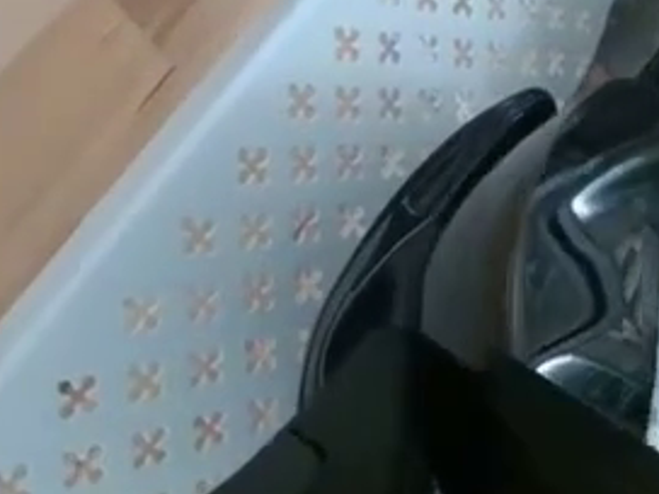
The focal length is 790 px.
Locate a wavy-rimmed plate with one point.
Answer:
(606, 260)

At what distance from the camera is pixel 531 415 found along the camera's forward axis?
7.8 centimetres

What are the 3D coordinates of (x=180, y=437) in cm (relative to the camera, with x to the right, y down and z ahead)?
(-2.5, 3.2, 13.7)

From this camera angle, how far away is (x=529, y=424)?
76 mm

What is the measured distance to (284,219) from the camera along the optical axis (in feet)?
0.482

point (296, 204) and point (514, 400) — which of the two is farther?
point (296, 204)

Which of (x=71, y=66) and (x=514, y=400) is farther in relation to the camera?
(x=71, y=66)

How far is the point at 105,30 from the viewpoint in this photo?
0.264 meters

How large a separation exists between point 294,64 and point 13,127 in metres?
0.138

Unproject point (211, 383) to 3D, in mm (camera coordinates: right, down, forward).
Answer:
(-20, 24, 140)

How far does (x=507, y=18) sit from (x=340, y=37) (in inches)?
2.01

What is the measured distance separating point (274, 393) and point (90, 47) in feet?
0.531

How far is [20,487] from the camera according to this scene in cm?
12.0

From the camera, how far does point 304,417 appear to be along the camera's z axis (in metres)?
0.078

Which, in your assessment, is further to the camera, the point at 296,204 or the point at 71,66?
the point at 71,66

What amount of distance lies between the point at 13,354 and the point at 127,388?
0.063 feet

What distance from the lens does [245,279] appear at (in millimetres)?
143

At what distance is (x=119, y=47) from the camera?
0.877ft
